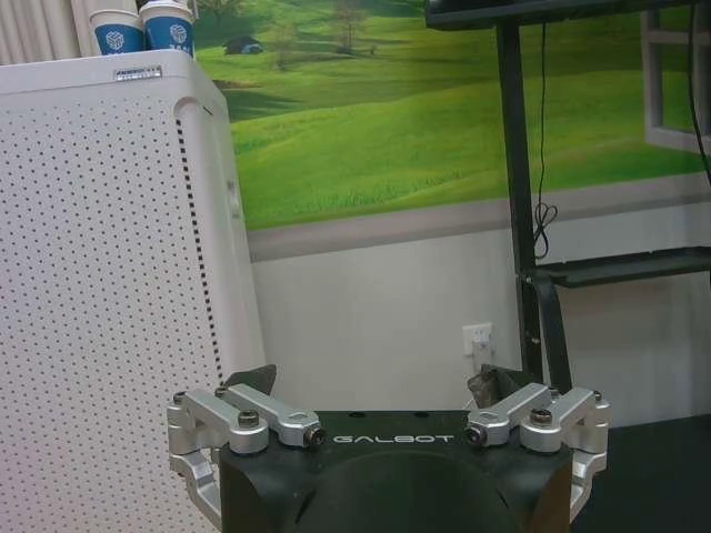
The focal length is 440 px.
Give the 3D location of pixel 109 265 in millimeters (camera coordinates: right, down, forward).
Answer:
(-383, -11, 674)

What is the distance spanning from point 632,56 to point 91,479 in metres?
1.540

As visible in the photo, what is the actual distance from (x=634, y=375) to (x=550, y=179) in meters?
0.628

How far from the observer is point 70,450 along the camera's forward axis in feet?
2.317

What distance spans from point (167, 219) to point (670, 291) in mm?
1319

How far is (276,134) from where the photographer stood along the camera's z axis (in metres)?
1.122

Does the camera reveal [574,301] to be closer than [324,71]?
No

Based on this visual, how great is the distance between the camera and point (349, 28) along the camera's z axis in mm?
1099

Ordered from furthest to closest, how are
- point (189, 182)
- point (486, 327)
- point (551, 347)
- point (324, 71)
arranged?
point (486, 327), point (324, 71), point (551, 347), point (189, 182)

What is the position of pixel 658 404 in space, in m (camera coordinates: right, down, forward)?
(0.887, 0.389, 1.280)

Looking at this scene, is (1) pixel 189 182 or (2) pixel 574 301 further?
(2) pixel 574 301

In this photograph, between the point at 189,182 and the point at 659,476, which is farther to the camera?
the point at 659,476

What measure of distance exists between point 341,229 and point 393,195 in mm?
164

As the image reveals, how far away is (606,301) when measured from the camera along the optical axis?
123.1 centimetres

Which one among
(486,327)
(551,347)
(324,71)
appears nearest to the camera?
(551,347)

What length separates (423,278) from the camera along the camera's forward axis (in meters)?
1.193

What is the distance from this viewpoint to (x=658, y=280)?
4.035 ft

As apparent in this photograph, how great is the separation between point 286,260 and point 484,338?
58.3 centimetres

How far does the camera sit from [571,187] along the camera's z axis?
1.183 m

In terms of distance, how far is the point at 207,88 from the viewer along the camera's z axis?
0.756m

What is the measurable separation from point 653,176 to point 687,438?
0.707 m

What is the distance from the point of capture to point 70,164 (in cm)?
65.1

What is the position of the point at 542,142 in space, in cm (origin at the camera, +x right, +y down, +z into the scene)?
(49.5, -34.7, 116.3)
